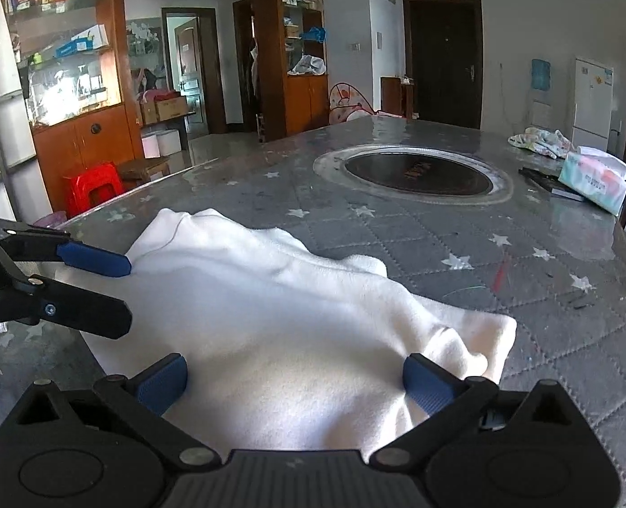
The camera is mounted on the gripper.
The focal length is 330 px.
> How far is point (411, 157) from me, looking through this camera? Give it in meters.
0.57
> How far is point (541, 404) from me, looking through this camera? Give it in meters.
0.07
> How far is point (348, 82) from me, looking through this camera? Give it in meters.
3.56
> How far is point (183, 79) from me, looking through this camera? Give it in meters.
4.35
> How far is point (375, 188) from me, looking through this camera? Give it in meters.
0.42
